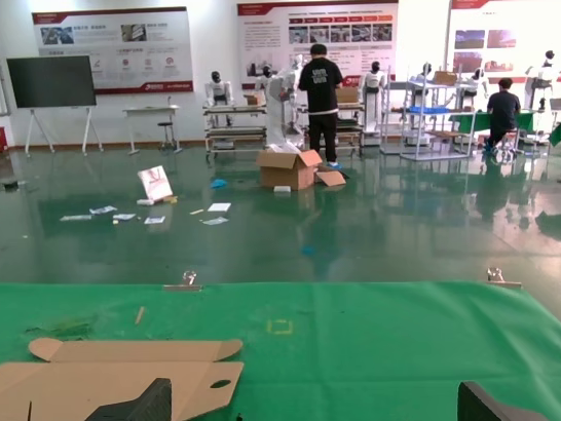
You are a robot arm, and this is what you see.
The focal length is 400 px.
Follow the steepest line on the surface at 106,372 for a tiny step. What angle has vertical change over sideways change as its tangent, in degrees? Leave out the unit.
15

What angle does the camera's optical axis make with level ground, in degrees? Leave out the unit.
15

